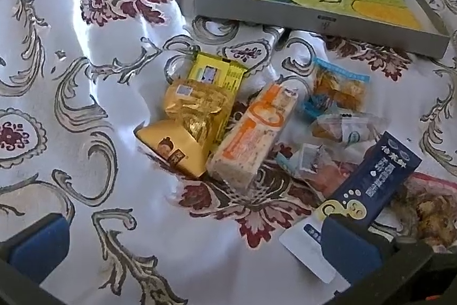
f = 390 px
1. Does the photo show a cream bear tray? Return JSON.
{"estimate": false}
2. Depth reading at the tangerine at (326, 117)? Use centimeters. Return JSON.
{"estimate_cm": null}
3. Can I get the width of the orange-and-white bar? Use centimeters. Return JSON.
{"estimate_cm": 3.5}
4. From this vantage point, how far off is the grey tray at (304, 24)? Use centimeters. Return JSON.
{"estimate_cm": 47.1}
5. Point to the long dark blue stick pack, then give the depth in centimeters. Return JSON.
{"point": [368, 186], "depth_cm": 27.8}
